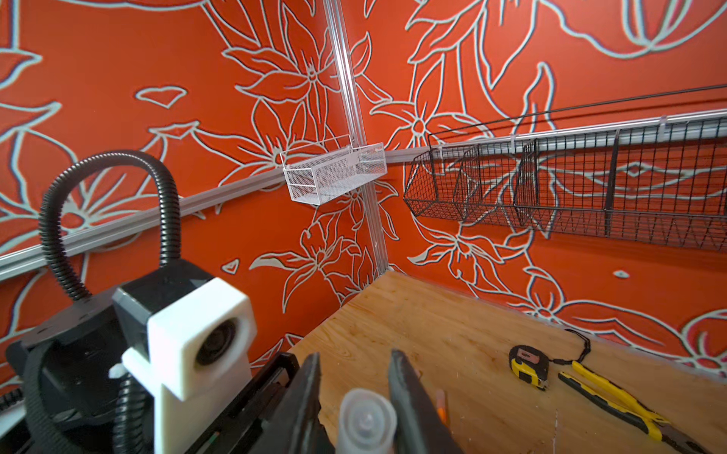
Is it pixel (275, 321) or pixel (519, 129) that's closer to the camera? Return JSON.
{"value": "pixel (519, 129)"}
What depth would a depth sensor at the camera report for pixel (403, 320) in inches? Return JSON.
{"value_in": 27}
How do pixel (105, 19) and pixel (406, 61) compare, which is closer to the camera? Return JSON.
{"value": "pixel (105, 19)"}
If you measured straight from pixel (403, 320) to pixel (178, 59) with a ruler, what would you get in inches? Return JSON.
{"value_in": 30}
